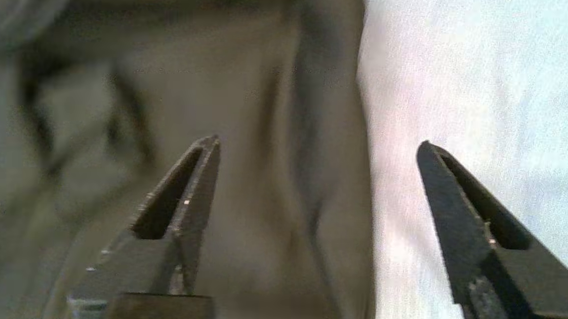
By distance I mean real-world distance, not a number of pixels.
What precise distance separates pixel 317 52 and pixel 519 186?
16.6cm

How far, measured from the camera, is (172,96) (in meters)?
0.21

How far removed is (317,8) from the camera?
196 mm

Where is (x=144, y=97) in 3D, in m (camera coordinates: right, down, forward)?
(-0.090, -0.040, 0.208)

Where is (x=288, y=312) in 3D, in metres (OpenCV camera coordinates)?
(0.003, 0.098, 0.202)

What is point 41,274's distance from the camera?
0.22 meters

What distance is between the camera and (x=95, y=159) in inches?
8.23

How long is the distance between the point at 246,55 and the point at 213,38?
0.076ft

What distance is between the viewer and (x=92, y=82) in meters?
0.20

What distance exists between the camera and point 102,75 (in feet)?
0.66

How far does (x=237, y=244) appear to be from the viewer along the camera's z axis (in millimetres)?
206

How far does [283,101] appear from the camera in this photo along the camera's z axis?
0.21 m

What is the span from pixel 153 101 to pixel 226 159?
0.06 meters

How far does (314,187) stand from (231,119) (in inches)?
2.74

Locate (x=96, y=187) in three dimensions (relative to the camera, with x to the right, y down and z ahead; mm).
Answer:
(-124, 18, 212)

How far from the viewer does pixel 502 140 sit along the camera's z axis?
21.2cm

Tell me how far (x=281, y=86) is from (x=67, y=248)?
182 millimetres

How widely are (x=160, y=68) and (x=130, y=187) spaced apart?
8.2 centimetres
